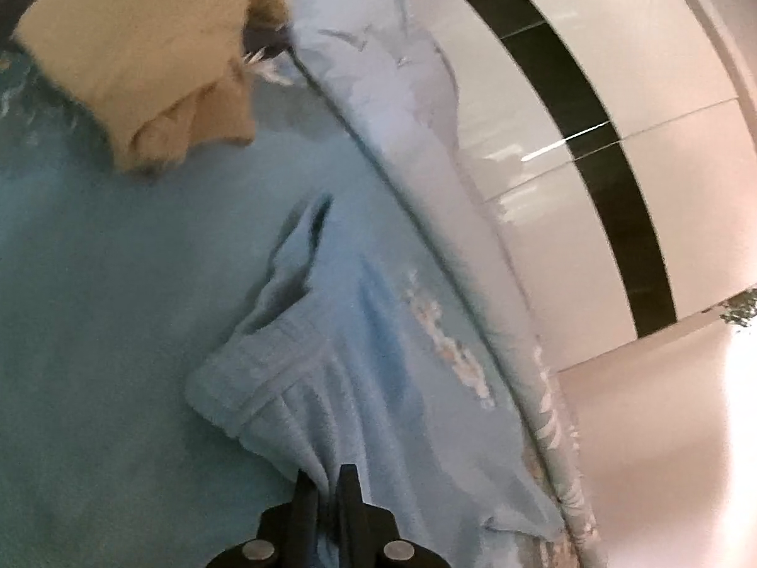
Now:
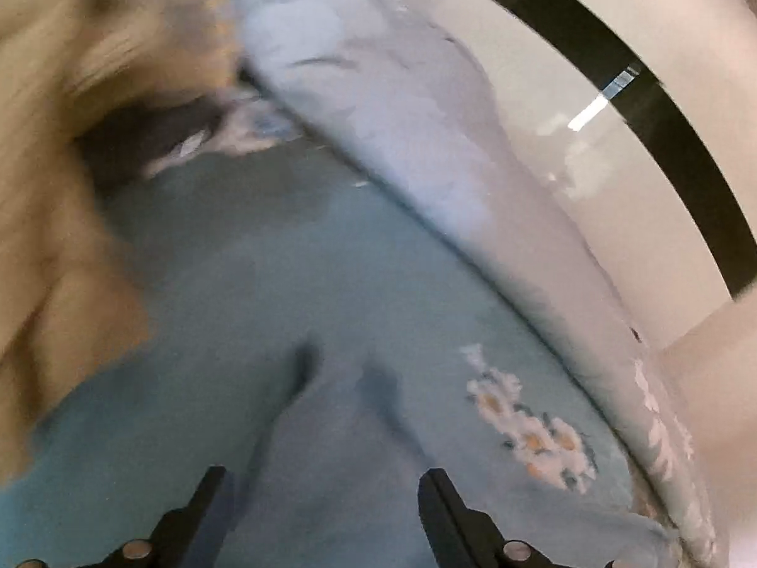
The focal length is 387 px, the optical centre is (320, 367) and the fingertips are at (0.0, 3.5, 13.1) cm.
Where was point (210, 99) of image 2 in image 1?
[274, 32]
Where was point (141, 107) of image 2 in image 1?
[253, 17]
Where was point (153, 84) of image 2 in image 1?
[267, 6]
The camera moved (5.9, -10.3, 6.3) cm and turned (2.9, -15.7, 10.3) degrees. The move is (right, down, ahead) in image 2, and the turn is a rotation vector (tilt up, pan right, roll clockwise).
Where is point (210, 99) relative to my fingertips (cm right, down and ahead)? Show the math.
Match in image 1: (274, 32)
Lens distortion: too large to triangulate
Depth ~ 21.0 cm
Right of the camera ~ -7.6 cm
Down from the camera ~ -18.4 cm
Offset = (right, down, depth) - fingertips = (-7.6, -18.4, 21.0) - (0.0, 3.5, 13.1) = (-7.6, -21.9, 7.9) cm
Is that point where the fingertips would close? no
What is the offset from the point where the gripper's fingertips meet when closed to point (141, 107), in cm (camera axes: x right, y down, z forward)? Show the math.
Match in image 1: (253, 17)
Lens distortion: too large to triangulate
Depth ~ 16.5 cm
Right of the camera ~ -10.1 cm
Down from the camera ~ -14.7 cm
Offset = (right, down, depth) - fingertips = (-10.1, -14.7, 16.5) - (0.0, 3.5, 13.1) = (-10.1, -18.2, 3.4) cm
Is that point where the fingertips would close? no
